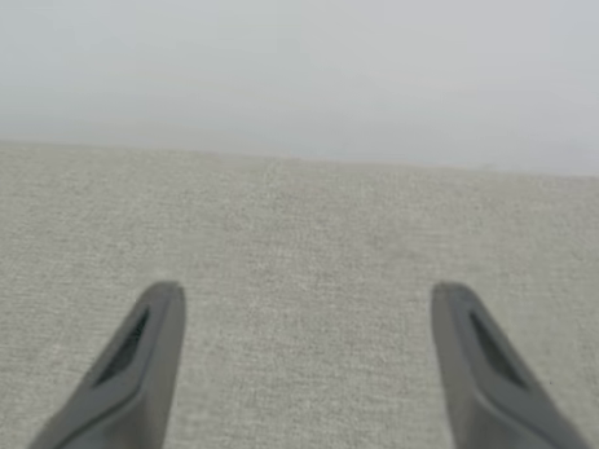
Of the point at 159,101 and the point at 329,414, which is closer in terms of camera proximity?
the point at 329,414

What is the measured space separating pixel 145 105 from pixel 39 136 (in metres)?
0.122

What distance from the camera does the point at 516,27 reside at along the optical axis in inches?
20.18

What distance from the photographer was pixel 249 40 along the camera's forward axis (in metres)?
0.547

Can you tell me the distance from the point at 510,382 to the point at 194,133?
0.541m

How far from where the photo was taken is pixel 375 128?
57.7 cm

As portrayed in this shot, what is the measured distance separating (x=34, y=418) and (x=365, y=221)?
19.7 cm

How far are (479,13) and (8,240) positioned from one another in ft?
1.261

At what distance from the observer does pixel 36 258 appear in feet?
1.055

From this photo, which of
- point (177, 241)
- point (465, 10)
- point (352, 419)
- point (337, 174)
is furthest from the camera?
point (465, 10)

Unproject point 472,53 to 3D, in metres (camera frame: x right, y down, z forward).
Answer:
(0.142, -0.139, 0.529)

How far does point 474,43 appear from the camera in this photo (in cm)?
52.4

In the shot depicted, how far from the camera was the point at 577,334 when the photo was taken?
28.1cm

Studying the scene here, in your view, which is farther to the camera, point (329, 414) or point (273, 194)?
point (273, 194)

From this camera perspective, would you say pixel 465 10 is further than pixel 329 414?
Yes

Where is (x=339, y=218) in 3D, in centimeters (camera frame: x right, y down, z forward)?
(2.3, -0.4, 35.9)

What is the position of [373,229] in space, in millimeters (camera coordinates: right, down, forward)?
(40, 3, 349)

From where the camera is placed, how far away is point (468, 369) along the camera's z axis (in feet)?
0.299

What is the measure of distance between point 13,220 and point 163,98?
265 millimetres

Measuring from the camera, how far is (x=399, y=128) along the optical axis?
57.5 cm

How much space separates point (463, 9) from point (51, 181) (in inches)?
13.26

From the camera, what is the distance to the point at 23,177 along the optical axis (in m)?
0.400

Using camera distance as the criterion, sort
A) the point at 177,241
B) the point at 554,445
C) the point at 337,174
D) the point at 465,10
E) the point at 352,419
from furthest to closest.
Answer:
the point at 465,10, the point at 337,174, the point at 177,241, the point at 352,419, the point at 554,445
